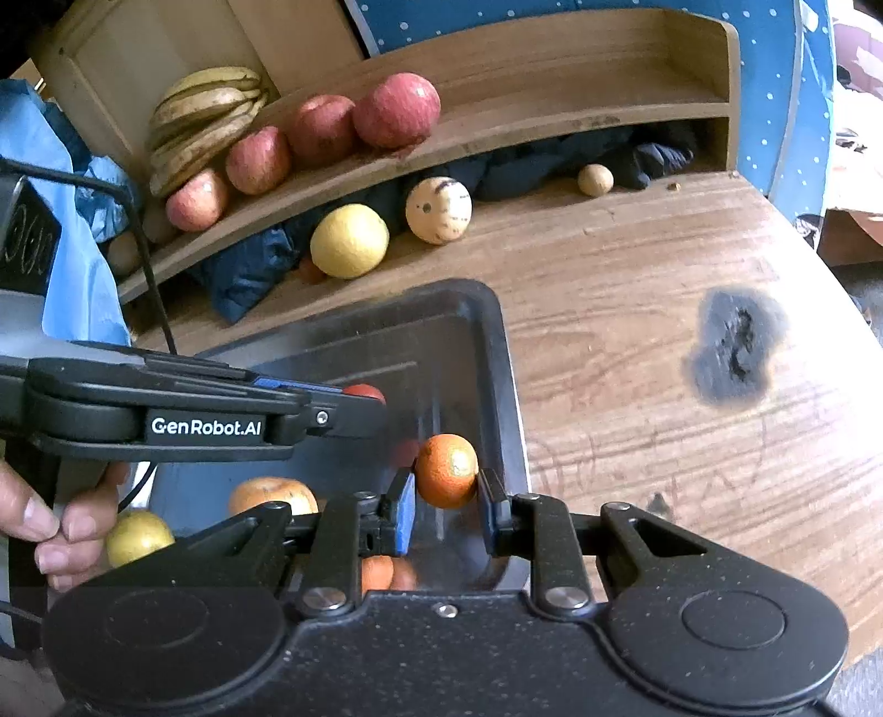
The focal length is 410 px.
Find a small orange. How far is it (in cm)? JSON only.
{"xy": [446, 470], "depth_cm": 14.1}
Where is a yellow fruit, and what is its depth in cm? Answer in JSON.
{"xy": [138, 535], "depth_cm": 18.6}
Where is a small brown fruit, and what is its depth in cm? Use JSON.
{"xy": [596, 180], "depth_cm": 27.6}
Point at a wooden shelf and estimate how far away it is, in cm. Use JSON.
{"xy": [525, 116], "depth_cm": 26.6}
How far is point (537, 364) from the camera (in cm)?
22.4
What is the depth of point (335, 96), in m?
0.289
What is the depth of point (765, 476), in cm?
14.7
